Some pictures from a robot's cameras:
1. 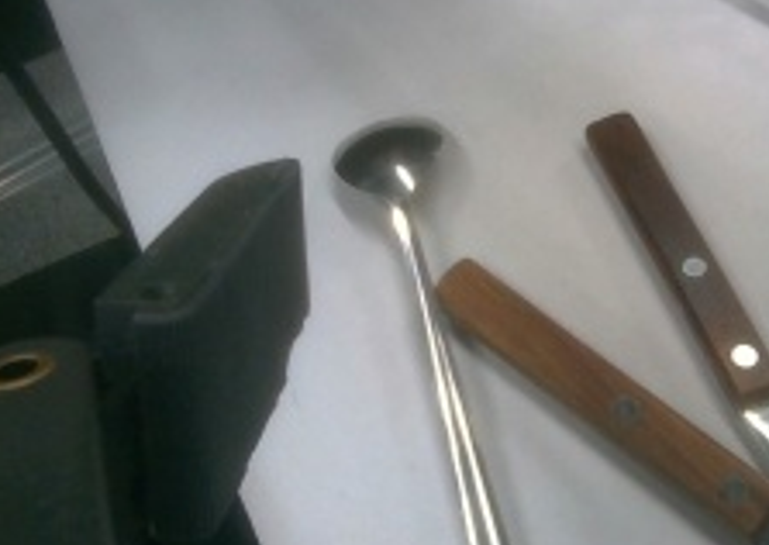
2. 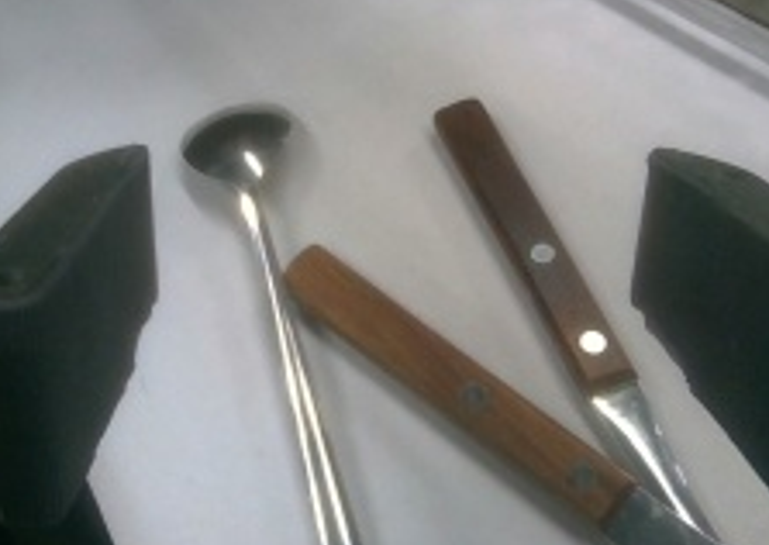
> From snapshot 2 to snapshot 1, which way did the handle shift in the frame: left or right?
right
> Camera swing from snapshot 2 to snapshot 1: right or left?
left
